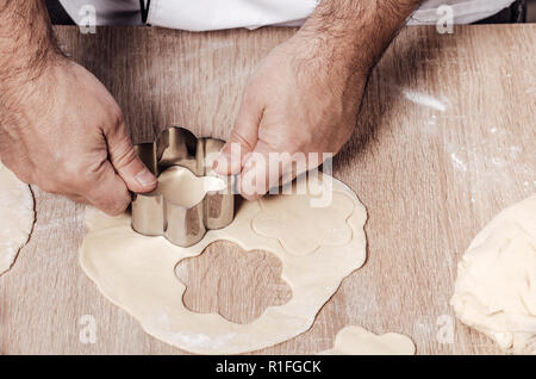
In camera coordinates, the point at (x=478, y=193) has a depth of 92.3 cm.
The distance between the camera and the flower-shaped cutout in dough at (x=304, y=222) comes out to 90.2 cm.
Measured from the camera, the point at (x=103, y=14) sits behind the metal cookie cutter at (x=173, y=212) by 18.8 cm.
The distance from the camera to the point at (x=261, y=209) is 91.1 cm.
A straight line from the point at (x=261, y=209) to the metal cookie cutter at (x=173, y=212) would be 8.2 cm long.
Going straight from the flower-shaped cutout in dough at (x=304, y=222) to the point at (x=332, y=120) covers 8.4 cm.
The point at (x=332, y=120) sits 91.2 cm from the camera.
Measured in 3D, the distance from the point at (x=103, y=14) to the point at (x=478, y=193) is 38.1 cm.
